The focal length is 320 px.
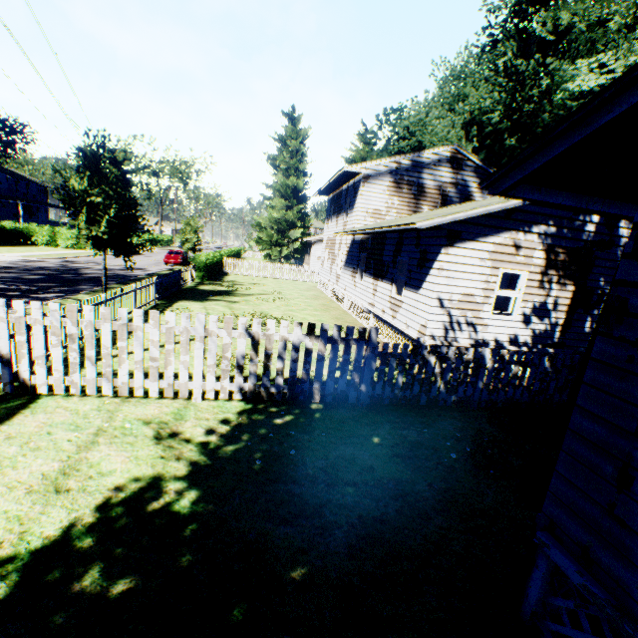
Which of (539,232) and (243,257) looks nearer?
(539,232)

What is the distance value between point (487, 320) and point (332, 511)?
27.6 feet

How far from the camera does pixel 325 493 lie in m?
4.75

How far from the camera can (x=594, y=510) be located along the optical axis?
9.05ft

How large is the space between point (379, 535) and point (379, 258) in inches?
474

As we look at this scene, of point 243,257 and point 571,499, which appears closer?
point 571,499

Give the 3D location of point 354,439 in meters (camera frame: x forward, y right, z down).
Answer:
(6.25, 0.69, 2.35)

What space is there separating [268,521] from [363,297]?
13.2 m

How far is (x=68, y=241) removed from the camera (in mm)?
37594

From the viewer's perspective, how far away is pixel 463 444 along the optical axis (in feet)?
21.5

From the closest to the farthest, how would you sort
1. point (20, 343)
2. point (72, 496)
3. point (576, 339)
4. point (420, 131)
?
point (72, 496)
point (20, 343)
point (576, 339)
point (420, 131)

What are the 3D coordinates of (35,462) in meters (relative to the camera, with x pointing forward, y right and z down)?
(4.68, -4.16, 2.10)

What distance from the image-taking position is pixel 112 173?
1342cm

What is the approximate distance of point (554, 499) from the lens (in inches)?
123

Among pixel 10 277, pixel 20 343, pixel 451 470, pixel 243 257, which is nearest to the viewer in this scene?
pixel 451 470

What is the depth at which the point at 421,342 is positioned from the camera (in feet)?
34.0

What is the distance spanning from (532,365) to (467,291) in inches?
113

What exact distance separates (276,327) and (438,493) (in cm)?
991

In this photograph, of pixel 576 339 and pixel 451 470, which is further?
pixel 576 339

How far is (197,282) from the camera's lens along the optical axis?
24.0 meters

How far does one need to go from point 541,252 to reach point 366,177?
36.4 ft

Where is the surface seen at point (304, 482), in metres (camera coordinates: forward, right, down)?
(4.92, -0.22, 2.53)

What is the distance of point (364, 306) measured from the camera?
1582 centimetres
